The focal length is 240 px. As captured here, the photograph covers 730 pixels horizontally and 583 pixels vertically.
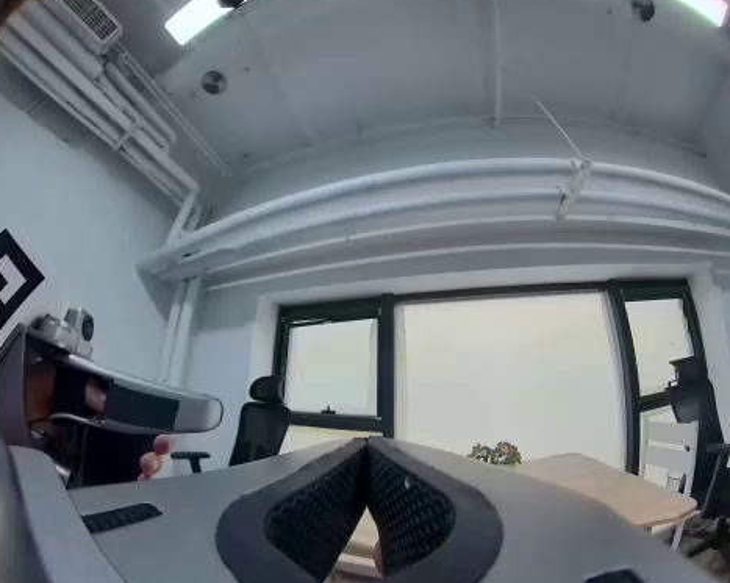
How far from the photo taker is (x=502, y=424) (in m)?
1.195

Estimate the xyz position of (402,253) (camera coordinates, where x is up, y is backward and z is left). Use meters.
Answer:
(0.241, -1.492, -0.237)

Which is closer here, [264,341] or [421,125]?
[264,341]

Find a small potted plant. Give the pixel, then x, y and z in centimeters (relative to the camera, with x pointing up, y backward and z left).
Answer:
[500,457], at (-60.7, -67.4, -51.5)

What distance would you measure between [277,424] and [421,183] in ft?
4.643

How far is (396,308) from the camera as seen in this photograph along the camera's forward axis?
65.91 inches

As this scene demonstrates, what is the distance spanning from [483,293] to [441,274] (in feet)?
1.289

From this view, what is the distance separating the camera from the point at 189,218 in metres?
2.020

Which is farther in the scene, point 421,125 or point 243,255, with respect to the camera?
point 421,125

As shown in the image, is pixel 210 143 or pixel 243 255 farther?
pixel 210 143

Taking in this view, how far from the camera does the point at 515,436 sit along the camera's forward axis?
3.735 ft

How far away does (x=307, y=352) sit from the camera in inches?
69.82

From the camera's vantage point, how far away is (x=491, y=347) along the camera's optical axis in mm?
1410

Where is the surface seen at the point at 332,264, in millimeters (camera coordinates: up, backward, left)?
(184, -1613, 223)

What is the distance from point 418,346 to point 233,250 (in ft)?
4.713

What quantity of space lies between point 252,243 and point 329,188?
2.206 feet

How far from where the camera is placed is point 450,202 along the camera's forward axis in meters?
1.147

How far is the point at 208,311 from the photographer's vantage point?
73.37 inches
